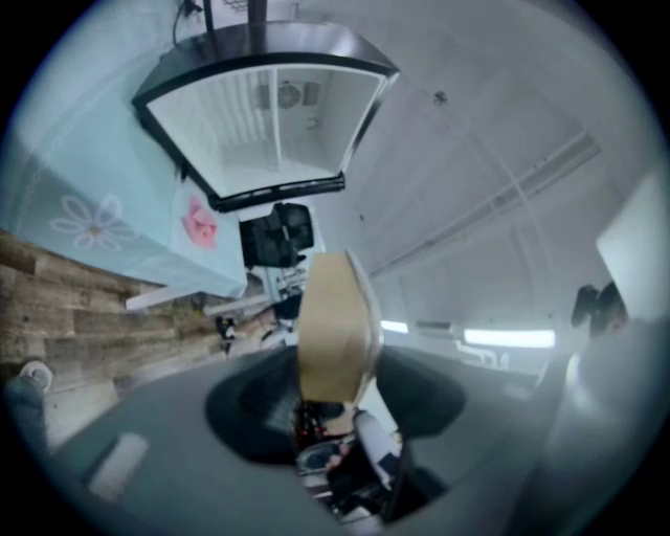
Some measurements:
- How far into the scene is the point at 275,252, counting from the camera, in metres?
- 0.989 metres
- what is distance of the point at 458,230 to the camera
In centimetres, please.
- 204.6 centimetres
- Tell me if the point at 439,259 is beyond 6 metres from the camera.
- Nope
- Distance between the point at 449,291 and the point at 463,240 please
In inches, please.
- 37.4 inches
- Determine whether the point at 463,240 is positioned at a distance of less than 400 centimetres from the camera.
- Yep
